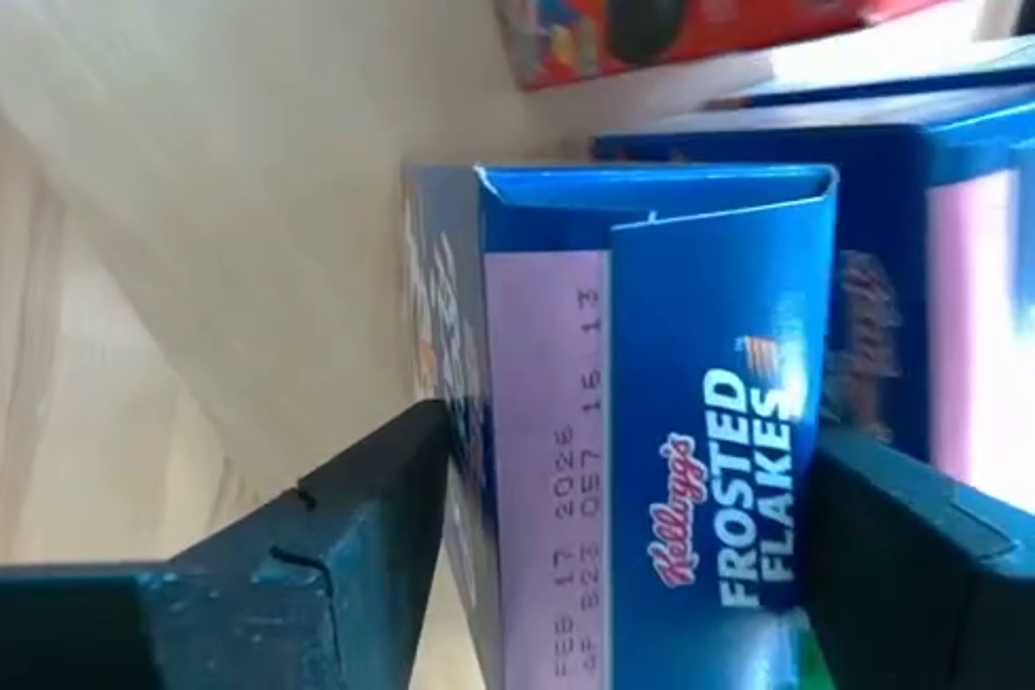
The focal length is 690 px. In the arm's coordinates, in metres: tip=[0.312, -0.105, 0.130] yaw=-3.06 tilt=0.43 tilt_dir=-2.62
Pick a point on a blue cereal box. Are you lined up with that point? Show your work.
Blue cereal box: at (985, 170)
Where the gripper would land: (615, 428)
Gap right in the picture ~ 0.041 m
Gap up in the picture ~ 0.040 m
Picture right, in the arm's axes = (cos(yaw), sin(yaw)) = (cos(-3.06), sin(-3.06)) = (-0.997, -0.082)
Picture up, in the arm's axes = (-sin(yaw), cos(yaw)) = (0.082, -0.997)
Move = gap right * picture right + gap up * picture up = 0.041 * (-0.997, -0.082) + 0.040 * (0.082, -0.997) = (-0.038, -0.043) m
Goal = tip + move = (0.312, -0.105) + (-0.038, -0.043) = (0.274, -0.148) m
Length of the move = sqrt((-0.038)**2 + (-0.043)**2) = 0.057 m
Lined up (within 0.02 m)? 0.057 >= 0.02, so no
